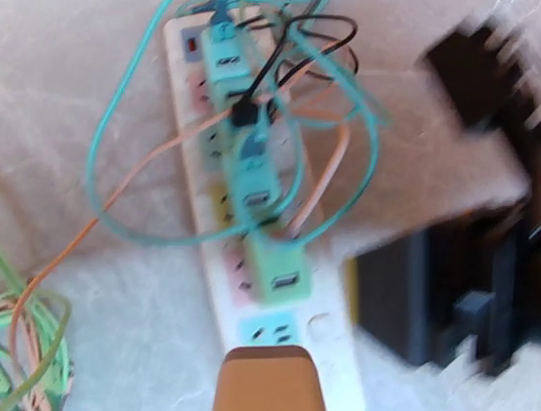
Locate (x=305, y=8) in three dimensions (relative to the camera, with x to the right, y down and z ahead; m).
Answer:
(0.031, -0.175, 0.333)

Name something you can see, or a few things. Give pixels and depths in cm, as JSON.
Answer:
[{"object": "plug", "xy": [267, 390], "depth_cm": 8.3}, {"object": "table", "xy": [17, 117], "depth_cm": 28.1}, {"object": "socket", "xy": [328, 364], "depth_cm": 23.1}]

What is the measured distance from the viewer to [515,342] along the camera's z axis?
138 mm

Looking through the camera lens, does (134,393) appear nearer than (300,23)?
Yes

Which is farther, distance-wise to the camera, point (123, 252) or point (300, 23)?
point (300, 23)

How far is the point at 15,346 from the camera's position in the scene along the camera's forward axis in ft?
0.771

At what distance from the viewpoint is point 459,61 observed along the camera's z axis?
0.497ft

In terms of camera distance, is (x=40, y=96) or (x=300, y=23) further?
(x=300, y=23)

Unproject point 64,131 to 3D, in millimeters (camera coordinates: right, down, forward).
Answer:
(-156, -59, 282)

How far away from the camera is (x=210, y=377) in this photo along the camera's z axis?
0.819ft

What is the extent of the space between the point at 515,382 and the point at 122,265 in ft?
1.049

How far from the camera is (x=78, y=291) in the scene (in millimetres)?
254

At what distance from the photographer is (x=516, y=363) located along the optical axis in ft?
0.894

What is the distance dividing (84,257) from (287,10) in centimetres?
25.9

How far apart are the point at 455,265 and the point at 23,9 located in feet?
1.362

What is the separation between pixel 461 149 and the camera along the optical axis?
314 millimetres

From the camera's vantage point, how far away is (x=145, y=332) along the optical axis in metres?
0.253

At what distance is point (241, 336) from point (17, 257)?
0.174 metres
